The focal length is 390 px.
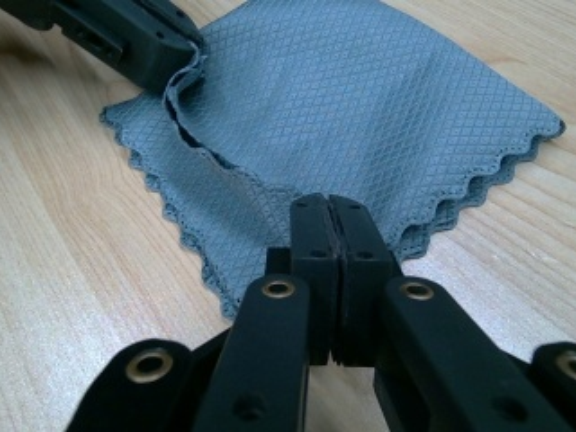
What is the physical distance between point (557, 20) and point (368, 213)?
0.496 ft

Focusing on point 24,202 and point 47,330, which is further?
point 24,202

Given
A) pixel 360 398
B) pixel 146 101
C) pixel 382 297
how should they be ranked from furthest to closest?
1. pixel 146 101
2. pixel 360 398
3. pixel 382 297

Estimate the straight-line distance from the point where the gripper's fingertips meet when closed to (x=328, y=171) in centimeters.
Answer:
2.0

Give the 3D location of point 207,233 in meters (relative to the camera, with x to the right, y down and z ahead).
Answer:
(-0.023, 0.005, 0.111)

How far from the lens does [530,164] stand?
123mm

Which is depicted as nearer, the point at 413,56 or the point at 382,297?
the point at 382,297

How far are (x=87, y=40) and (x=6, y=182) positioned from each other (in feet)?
0.194

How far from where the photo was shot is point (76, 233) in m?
0.128

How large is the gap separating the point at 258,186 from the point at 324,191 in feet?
0.062

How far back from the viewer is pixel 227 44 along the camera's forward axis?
14.6 cm

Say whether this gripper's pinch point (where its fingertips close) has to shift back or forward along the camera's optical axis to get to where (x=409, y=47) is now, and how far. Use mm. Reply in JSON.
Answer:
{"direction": "forward", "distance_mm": 23}

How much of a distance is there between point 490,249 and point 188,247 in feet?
0.296

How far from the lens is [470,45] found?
0.162 metres

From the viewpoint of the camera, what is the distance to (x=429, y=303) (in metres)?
0.065

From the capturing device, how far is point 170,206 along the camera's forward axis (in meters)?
0.130

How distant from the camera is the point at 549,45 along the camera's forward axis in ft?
0.520

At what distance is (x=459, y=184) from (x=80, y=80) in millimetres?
158

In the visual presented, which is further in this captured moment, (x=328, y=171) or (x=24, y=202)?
(x=24, y=202)

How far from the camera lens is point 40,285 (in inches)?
4.69

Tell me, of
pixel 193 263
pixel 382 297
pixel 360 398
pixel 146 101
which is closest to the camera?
pixel 382 297

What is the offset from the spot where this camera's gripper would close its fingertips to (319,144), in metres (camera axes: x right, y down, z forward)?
(0.000, -0.029, 0.009)

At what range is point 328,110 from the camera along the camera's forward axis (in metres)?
0.128

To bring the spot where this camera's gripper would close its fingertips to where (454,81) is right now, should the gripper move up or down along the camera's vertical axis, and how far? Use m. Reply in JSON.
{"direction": "up", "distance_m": 0.050}

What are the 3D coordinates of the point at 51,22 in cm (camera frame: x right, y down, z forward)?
(-7.6, -6.2, 12.6)

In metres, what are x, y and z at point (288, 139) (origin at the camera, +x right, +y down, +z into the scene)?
(0.000, -0.024, 0.124)
